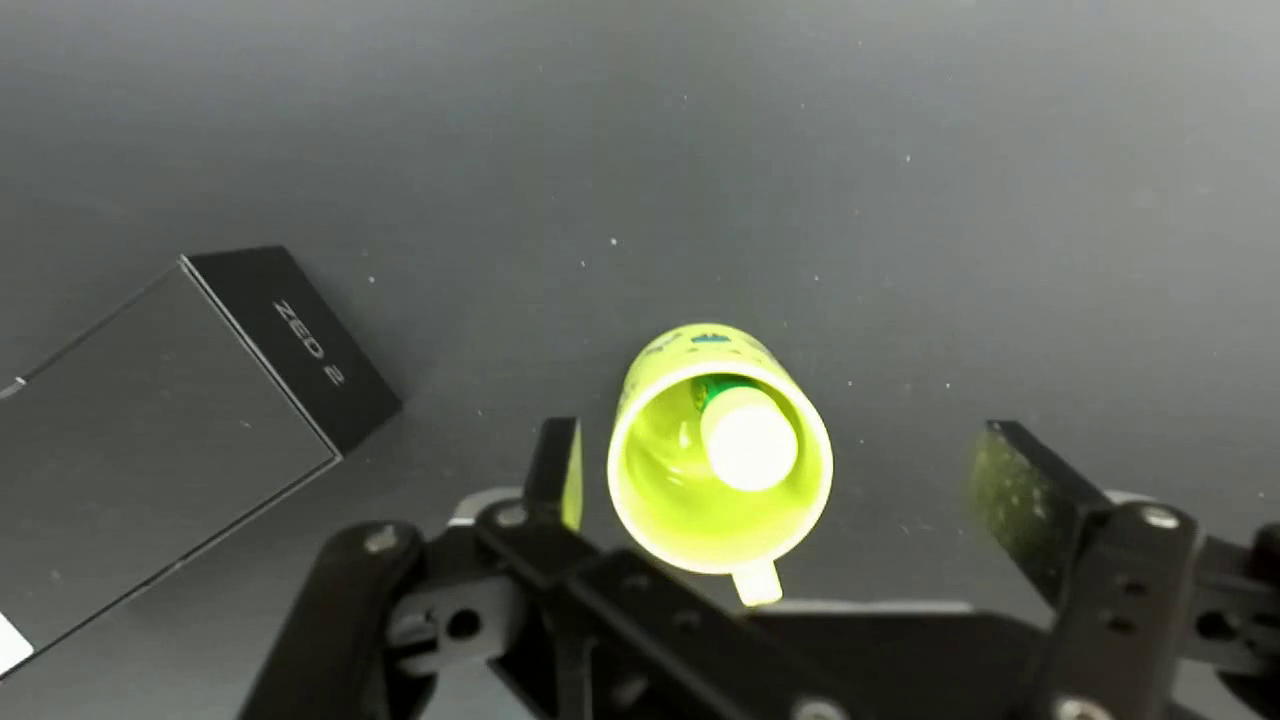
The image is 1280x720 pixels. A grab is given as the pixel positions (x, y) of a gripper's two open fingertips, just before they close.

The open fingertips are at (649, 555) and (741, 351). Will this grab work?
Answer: Yes

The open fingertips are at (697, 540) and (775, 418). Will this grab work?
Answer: No

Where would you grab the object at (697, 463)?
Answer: [[662, 562], [800, 381]]

